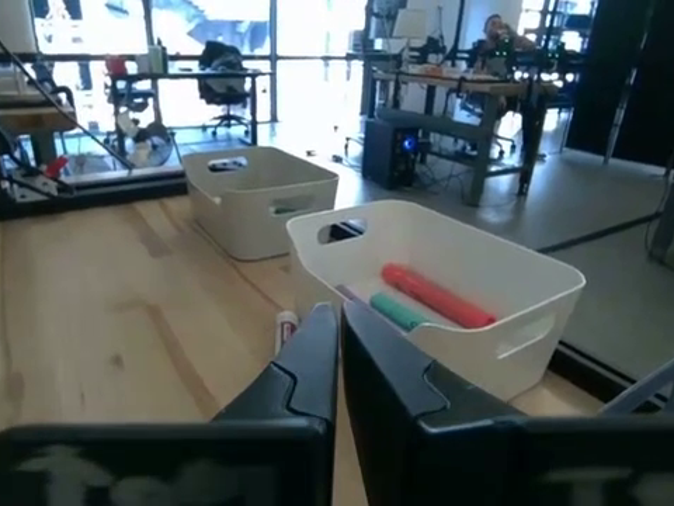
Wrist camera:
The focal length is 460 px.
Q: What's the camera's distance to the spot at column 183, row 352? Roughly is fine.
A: Close to 35 cm.
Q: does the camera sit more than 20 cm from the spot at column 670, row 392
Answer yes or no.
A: yes
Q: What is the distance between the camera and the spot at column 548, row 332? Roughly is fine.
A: It's roughly 31 cm from the lens.
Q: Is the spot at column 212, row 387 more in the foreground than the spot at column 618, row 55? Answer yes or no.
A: yes
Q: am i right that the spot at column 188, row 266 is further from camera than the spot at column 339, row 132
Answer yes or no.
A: no
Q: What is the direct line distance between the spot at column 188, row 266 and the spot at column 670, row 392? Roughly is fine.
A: approx 40 cm
